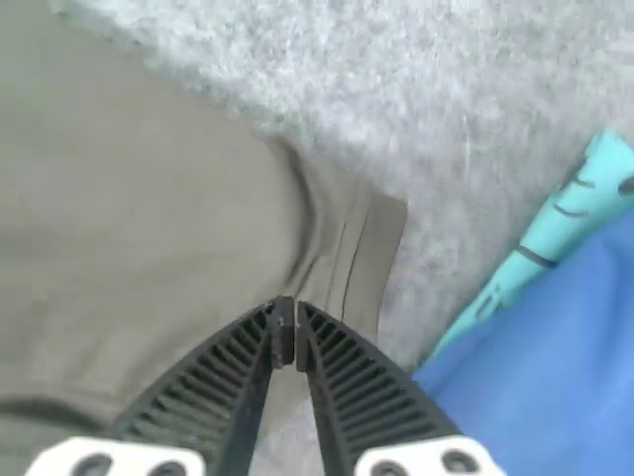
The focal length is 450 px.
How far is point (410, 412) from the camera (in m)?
0.076
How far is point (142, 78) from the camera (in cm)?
17.6
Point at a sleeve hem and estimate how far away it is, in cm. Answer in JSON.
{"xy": [367, 249], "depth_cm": 20.2}
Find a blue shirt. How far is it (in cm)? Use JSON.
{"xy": [555, 388], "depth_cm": 18.3}
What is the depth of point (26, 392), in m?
0.157
